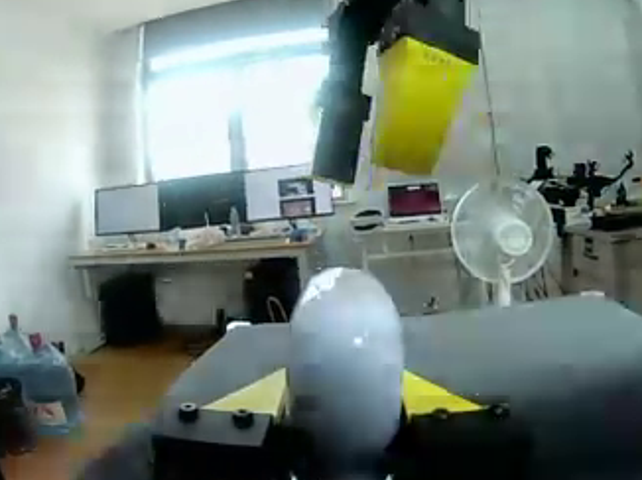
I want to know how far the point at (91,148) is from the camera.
110.3 in.
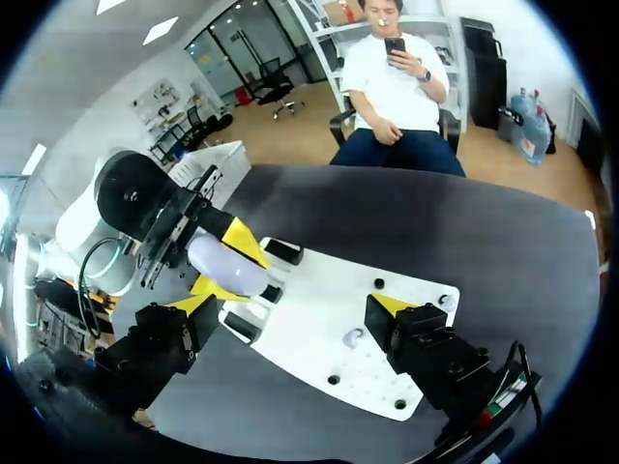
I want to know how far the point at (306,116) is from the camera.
92.4 in.
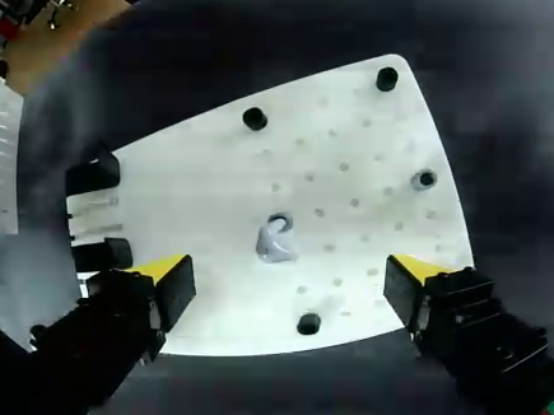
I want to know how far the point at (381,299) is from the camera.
5.4 in.
